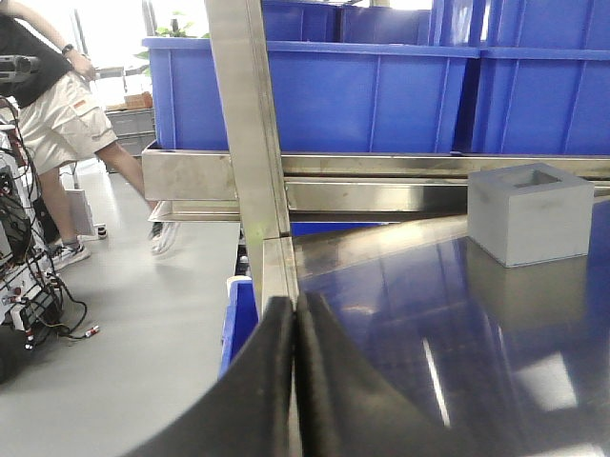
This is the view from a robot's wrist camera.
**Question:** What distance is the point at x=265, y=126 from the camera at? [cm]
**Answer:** 60.1

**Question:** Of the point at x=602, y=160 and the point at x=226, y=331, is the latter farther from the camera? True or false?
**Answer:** True

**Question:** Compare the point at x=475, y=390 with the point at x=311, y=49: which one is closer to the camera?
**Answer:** point at x=475, y=390

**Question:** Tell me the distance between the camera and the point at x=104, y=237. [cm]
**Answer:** 284.5

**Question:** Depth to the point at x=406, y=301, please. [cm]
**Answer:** 44.7

